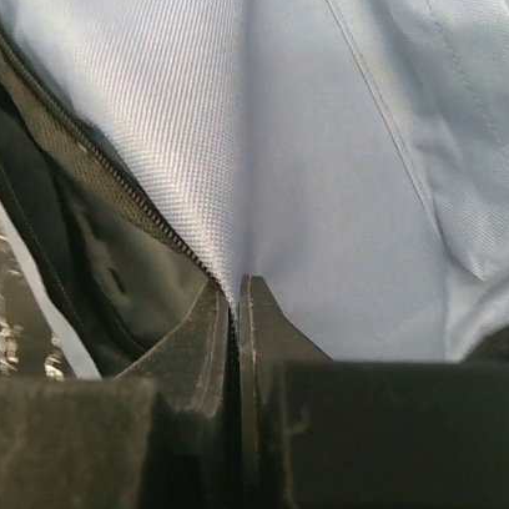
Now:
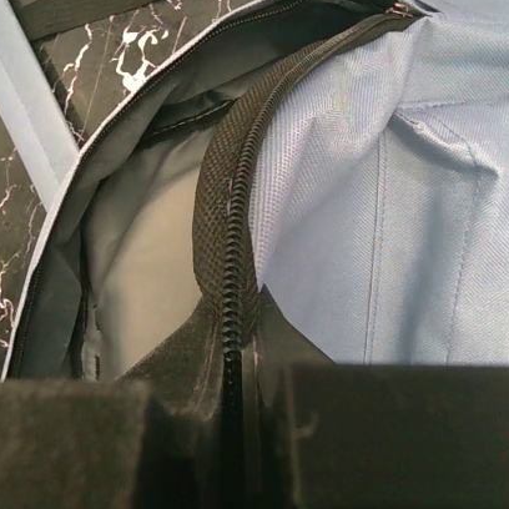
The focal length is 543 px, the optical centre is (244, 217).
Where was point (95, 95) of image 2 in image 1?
hidden
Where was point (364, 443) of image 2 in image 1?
on the gripper
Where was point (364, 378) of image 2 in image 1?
on the gripper
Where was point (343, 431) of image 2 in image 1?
on the gripper
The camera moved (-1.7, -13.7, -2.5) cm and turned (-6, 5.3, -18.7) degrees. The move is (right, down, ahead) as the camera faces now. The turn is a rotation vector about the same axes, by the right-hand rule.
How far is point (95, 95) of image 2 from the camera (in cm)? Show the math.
Same point in image 1: hidden, so can't triangulate
Depth ≈ 35.8 cm
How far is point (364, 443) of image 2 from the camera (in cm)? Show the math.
Same point in image 1: it moves with the camera, so can't triangulate
Depth ≈ 3.1 cm
